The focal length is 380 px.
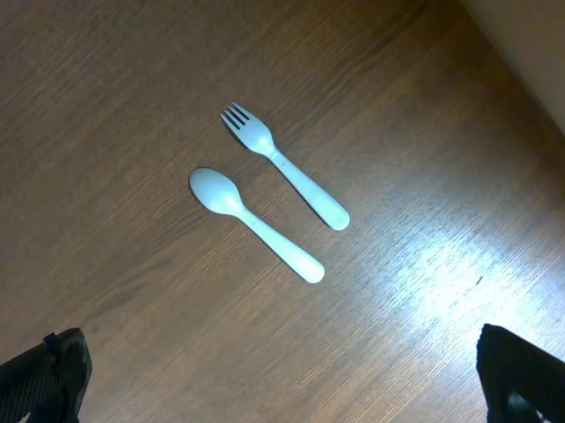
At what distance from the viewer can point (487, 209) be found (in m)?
0.402

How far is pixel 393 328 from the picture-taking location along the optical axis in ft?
1.312

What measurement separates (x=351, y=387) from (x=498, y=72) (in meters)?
0.357

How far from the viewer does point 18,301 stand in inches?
13.60

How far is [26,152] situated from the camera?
1.094 feet

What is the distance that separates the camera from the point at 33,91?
0.329 metres

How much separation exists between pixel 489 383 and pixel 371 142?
1.010 ft

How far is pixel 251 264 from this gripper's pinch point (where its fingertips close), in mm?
279

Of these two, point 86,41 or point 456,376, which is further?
point 456,376

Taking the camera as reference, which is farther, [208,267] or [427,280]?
[427,280]

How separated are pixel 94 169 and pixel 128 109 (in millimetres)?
63

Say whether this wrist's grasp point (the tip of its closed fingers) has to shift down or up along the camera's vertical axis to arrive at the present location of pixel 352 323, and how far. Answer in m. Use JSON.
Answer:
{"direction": "down", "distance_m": 0.081}

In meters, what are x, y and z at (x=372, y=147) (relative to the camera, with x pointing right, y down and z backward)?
(0.088, -0.063, -0.377)

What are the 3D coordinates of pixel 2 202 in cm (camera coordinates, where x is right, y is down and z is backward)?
(-25.2, -0.8, -33.5)

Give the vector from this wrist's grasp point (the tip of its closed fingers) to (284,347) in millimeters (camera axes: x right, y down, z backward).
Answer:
(4, 103, -291)

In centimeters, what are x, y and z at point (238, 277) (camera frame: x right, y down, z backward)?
(-4.3, 6.5, -37.2)

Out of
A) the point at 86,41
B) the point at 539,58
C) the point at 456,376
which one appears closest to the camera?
the point at 86,41

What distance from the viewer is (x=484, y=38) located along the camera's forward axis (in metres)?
0.382

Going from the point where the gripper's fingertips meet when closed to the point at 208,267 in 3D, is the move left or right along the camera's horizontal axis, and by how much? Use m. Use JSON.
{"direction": "left", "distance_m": 0.068}

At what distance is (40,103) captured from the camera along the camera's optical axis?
331 millimetres

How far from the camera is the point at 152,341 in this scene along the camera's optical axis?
36.6 cm

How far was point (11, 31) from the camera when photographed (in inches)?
12.68

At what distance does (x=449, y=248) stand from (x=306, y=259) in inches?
5.98

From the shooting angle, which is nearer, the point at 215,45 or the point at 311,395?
the point at 215,45

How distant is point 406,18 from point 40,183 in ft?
1.236

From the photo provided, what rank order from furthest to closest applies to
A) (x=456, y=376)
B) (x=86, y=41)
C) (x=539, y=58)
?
(x=456, y=376), (x=539, y=58), (x=86, y=41)

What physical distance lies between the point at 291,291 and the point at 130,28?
287 millimetres
